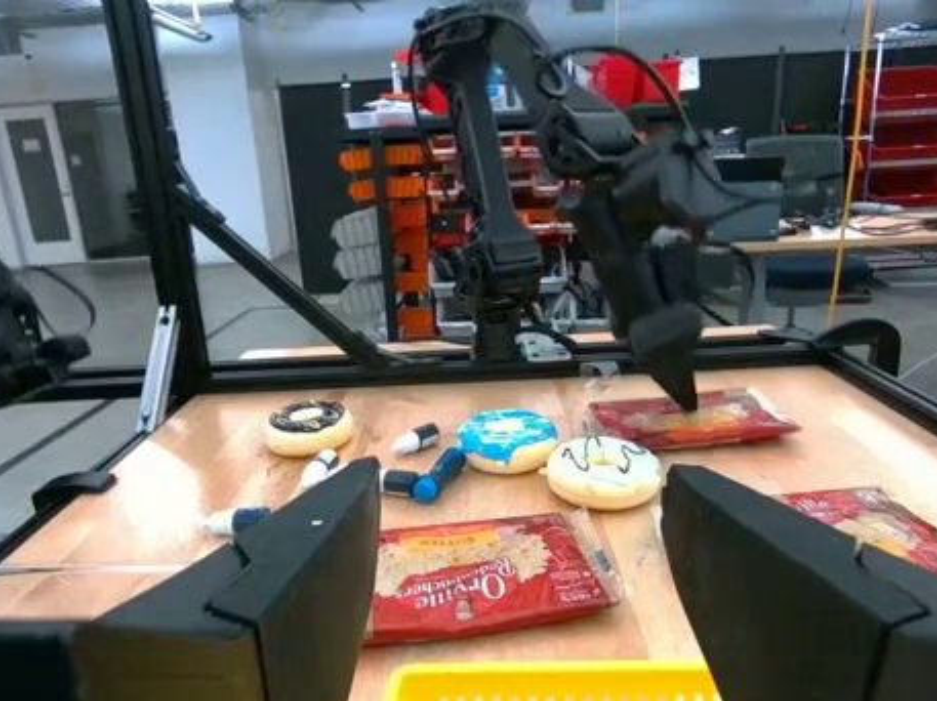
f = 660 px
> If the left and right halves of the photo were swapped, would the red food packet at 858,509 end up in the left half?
Yes.
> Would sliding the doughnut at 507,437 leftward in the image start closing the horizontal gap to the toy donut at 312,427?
Yes.
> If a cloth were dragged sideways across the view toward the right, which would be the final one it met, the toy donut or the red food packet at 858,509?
The red food packet.
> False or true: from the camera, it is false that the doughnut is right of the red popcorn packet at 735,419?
True.
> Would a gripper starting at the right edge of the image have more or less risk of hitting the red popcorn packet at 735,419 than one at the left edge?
More.
